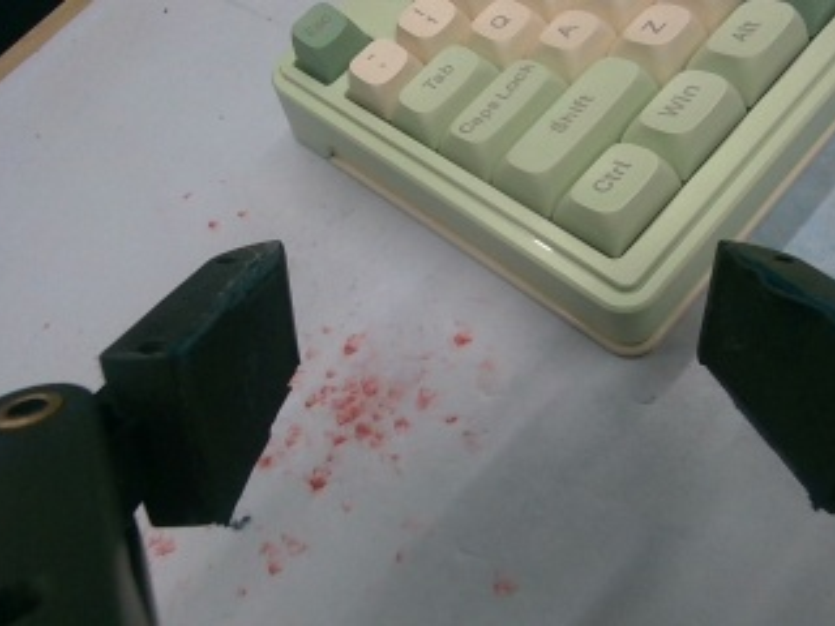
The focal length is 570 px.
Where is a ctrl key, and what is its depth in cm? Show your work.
Position in the image: (630, 186)
Edges: (583, 238), (654, 155)
Span in the image = sqrt((654 - 583)^2 + (238 - 155)^2) = 109 px
Actual span: about 2.2 cm
Depth = focal length * actual span / span in the image = 570 * 2.2 / 109 = 11.5 cm
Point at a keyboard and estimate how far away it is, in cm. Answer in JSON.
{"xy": [591, 134], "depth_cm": 12.4}
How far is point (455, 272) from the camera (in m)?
0.16
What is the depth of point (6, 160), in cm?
27.0
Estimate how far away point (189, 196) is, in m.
0.21
